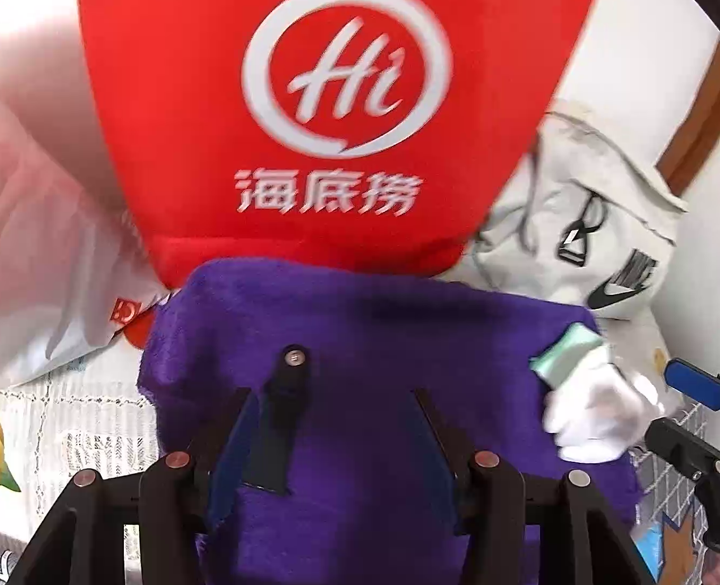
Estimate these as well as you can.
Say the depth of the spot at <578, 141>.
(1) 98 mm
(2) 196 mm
2
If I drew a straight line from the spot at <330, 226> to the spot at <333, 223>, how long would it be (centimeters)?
0.3 cm.
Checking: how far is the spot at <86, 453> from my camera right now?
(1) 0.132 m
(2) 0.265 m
1
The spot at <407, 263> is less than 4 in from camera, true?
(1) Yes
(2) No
2
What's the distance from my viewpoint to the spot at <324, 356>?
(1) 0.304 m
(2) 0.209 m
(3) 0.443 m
2
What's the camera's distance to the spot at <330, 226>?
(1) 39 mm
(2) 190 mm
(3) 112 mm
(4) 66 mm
2
